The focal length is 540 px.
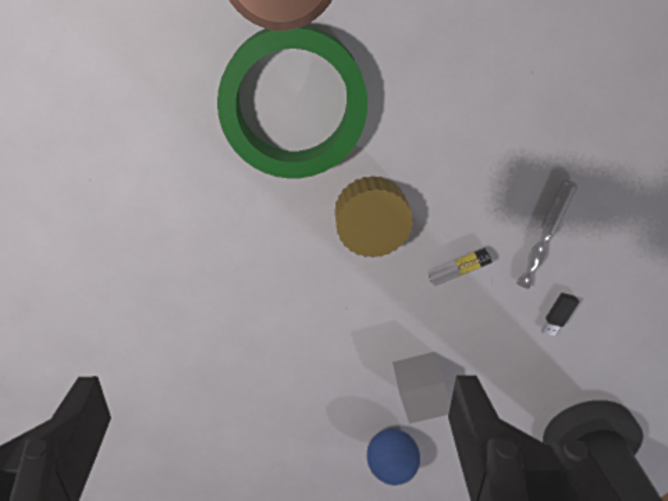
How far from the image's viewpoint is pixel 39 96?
1.214ft

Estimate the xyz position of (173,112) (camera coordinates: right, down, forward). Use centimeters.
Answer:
(-11.5, -9.9, 38.1)

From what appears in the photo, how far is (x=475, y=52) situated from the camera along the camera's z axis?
1.224 ft

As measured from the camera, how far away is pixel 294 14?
231mm

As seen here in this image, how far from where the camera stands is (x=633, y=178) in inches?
16.82

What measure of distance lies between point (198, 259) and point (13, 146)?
6.31 inches

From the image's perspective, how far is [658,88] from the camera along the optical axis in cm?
39.3

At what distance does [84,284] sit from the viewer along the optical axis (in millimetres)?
449

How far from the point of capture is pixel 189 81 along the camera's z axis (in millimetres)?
371

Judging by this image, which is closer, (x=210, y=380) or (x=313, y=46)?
(x=313, y=46)

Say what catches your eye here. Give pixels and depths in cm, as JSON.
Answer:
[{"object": "cube", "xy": [422, 387], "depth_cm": 47.1}, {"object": "battery", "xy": [459, 266], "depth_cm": 44.3}, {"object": "USB stick", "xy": [560, 313], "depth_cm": 47.6}, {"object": "ball", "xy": [393, 457], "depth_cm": 50.9}, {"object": "cap", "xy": [373, 216], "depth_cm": 40.2}]

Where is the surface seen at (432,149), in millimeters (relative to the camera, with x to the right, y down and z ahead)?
(72, -75, 406)

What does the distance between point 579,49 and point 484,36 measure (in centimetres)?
6.6

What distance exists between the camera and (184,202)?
1.365 feet

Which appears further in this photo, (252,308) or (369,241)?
(252,308)

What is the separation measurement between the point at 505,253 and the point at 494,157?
0.283 ft

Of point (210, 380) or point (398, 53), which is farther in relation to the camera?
point (210, 380)

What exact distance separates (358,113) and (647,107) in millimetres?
210
